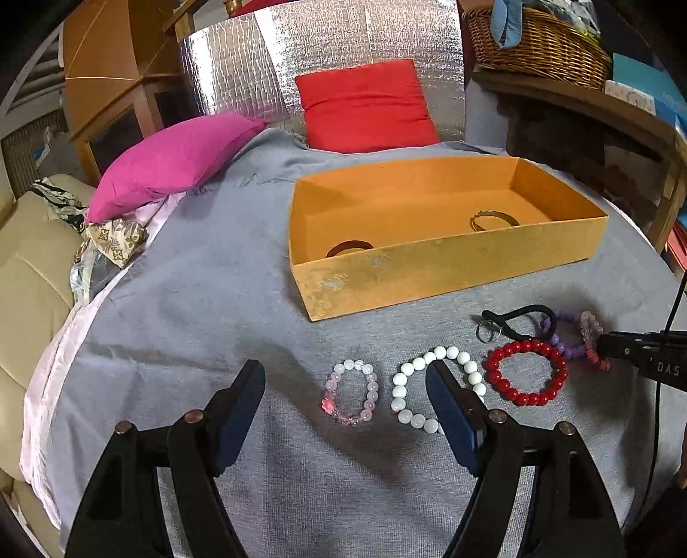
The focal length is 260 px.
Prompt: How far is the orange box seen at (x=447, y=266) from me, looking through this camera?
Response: The range from the camera to the orange box seen at (x=447, y=266) is 7.9 in.

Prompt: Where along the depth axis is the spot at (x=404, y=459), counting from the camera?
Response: Looking through the camera, the spot at (x=404, y=459) is about 5.4 in away.

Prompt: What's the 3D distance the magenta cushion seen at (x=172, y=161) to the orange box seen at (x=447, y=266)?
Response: Measured point to point, the magenta cushion seen at (x=172, y=161) and the orange box seen at (x=447, y=266) are 17.8 in apart.

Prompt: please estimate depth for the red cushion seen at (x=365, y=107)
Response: Measured from the camera, the red cushion seen at (x=365, y=107) is 25.5 in away.

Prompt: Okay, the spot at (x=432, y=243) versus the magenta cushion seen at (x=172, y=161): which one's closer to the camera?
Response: In this photo, of the spot at (x=432, y=243) and the magenta cushion seen at (x=172, y=161), the one closer to the camera is the spot at (x=432, y=243).

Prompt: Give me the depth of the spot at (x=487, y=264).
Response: The camera depth at the spot at (x=487, y=264) is 8.0 in.

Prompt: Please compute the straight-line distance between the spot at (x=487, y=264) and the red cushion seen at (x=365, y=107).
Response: distance from the spot at (x=487, y=264) to the red cushion seen at (x=365, y=107) is roughly 27.5 in

